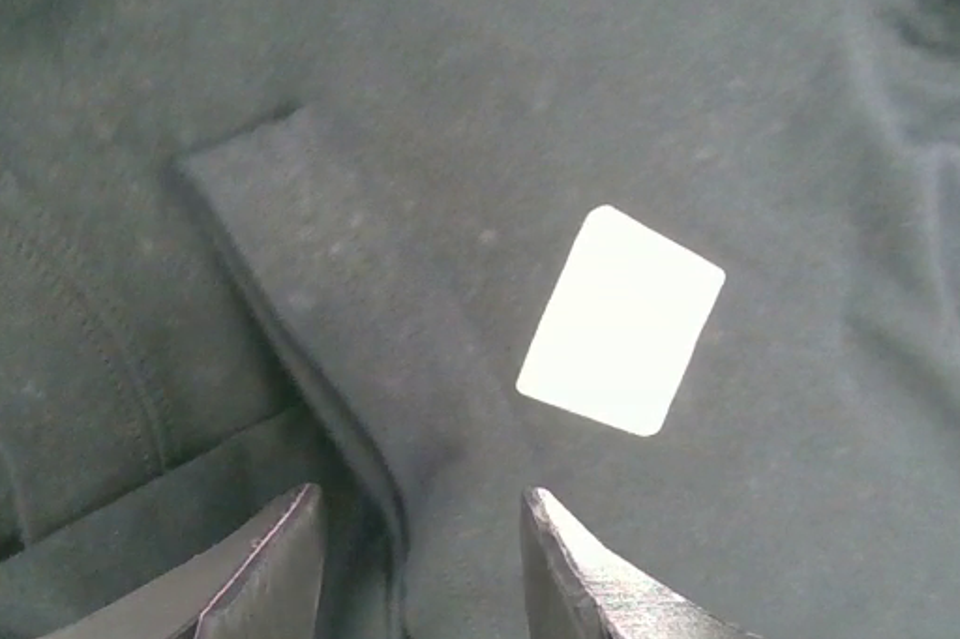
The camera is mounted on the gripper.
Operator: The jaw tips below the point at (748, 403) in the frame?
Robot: yes
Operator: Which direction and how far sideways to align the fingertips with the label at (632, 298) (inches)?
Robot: right by 2.1
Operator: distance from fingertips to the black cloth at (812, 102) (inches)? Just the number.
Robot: 6.1
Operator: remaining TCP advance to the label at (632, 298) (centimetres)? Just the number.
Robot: 6.1
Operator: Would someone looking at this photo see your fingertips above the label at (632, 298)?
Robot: no
